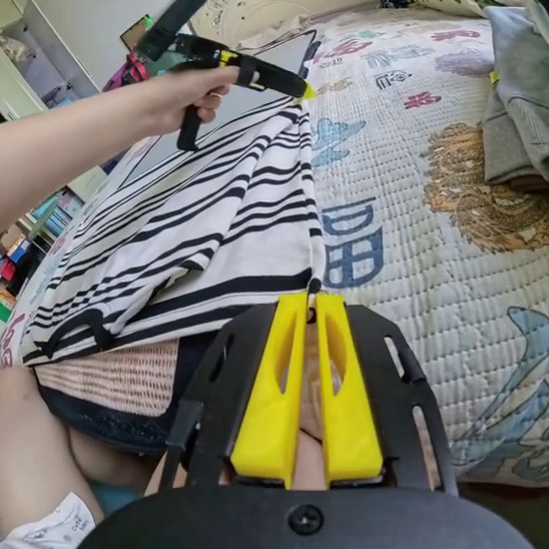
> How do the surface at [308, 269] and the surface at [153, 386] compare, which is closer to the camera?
The surface at [308, 269]
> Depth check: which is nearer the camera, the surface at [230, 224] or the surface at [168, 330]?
The surface at [168, 330]
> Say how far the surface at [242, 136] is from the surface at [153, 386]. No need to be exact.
424 mm
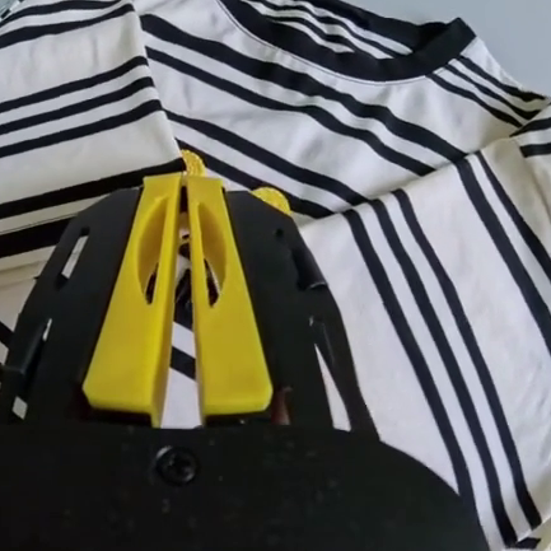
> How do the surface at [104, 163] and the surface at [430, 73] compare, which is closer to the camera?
The surface at [104, 163]
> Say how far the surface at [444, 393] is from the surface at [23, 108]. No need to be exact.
389 mm
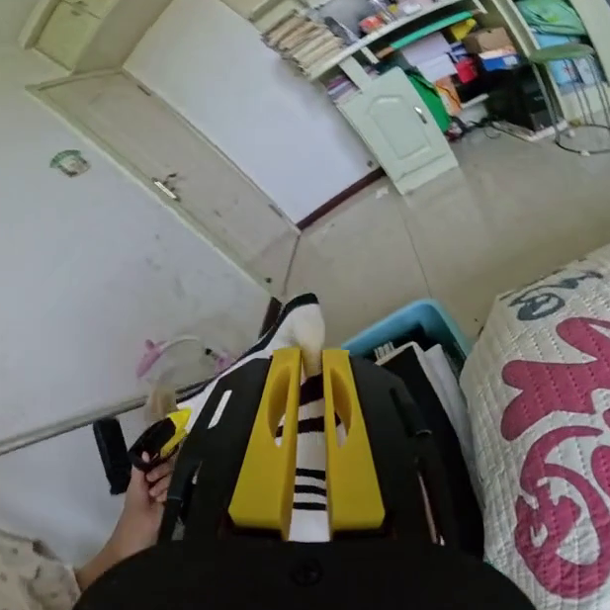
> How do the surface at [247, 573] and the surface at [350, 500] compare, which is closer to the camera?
The surface at [247, 573]
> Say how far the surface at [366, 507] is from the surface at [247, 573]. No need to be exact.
32 mm
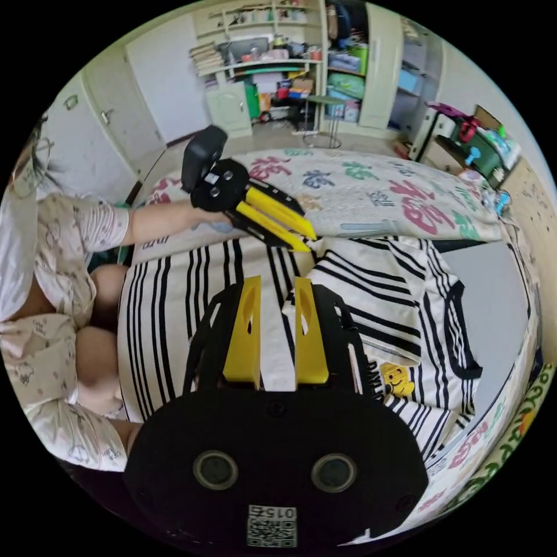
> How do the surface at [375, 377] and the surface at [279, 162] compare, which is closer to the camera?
The surface at [375, 377]
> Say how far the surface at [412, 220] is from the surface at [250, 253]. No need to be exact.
526 mm
